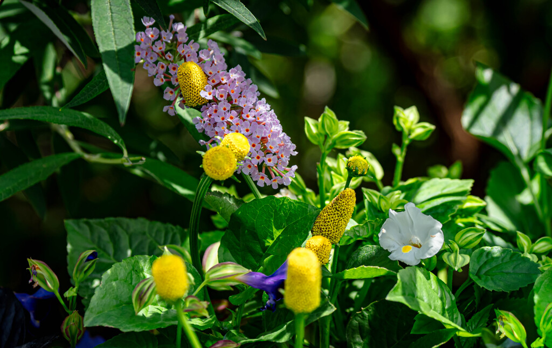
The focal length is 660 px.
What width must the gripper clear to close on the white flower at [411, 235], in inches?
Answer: Roughly 1.0 inches.
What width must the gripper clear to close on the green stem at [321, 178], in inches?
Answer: Roughly 0.1 inches.
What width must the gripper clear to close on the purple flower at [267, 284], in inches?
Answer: Roughly 0.8 inches.
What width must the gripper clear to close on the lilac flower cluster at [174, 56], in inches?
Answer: Roughly 1.5 inches.
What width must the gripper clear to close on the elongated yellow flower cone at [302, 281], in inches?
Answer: Roughly 0.5 inches.
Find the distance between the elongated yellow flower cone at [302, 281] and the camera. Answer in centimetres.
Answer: Roughly 22.0 centimetres.
